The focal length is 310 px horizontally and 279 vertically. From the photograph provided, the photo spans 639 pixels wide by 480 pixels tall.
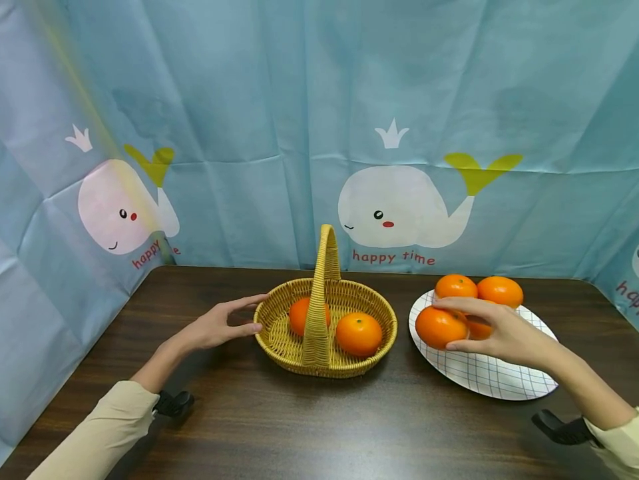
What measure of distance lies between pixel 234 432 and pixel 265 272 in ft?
1.328

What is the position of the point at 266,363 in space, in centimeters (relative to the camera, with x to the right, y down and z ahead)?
(-9.4, 24.1, 54.3)

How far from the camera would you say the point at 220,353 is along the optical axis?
55.9cm

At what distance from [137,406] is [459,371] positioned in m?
0.477

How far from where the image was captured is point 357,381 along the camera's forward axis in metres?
0.509

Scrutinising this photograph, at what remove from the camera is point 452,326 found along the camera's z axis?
0.469 m

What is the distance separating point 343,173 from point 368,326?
0.987 ft

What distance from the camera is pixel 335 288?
607 mm

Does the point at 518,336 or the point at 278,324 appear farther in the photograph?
the point at 278,324

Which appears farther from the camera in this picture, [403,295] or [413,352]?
[403,295]

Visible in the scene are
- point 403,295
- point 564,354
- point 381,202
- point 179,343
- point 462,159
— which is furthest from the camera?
point 403,295

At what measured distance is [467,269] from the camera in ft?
2.296

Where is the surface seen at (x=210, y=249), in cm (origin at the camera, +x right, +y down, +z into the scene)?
(-25.1, 2.4, 70.4)

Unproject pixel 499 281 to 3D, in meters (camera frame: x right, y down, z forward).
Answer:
(0.348, 0.090, 0.608)

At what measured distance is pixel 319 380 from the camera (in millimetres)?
511

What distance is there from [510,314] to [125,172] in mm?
734

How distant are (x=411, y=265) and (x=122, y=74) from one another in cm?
66.7

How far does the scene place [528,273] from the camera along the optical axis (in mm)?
701

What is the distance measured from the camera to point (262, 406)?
474 mm

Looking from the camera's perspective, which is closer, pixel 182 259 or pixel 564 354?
pixel 564 354

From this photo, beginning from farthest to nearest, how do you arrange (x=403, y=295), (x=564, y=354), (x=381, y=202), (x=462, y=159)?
(x=403, y=295)
(x=381, y=202)
(x=462, y=159)
(x=564, y=354)

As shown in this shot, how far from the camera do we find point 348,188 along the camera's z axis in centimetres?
58.8

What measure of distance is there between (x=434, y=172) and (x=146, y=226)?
62.7cm
